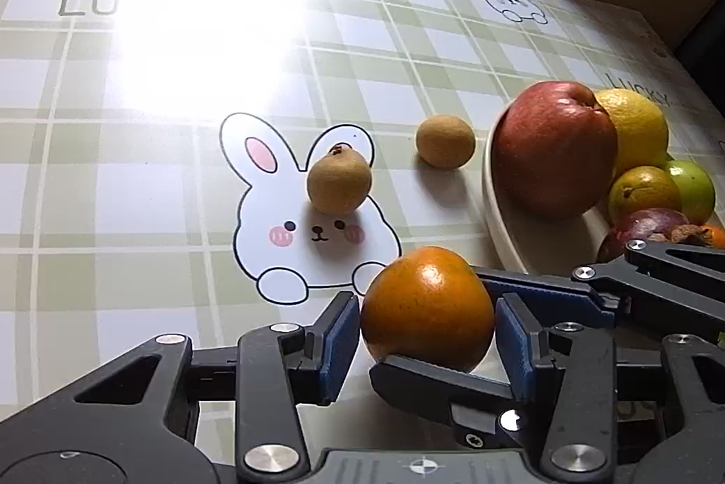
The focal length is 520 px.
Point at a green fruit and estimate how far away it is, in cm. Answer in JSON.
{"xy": [696, 190], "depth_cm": 28.5}
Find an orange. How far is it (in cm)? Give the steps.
Position in the image: (429, 309)
Edge pixels: (422, 360), (437, 246)
Apparent size = sqrt((437 - 422)^2 + (360 - 246)^2) = 115 px
Real size ≈ 3.4 cm
Distance from the camera = focal length * real size / apparent size = 520 * 3.4 / 115 = 15.4 cm
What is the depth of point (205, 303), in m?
0.165
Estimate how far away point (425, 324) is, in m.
0.139
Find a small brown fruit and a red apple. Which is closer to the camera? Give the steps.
Small brown fruit: pixel (340, 180), depth ≈ 19.9 cm
Red apple: pixel (557, 140), depth ≈ 23.3 cm
Depths: 19.9 < 23.3
Answer: small brown fruit
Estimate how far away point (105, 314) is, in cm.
14.4
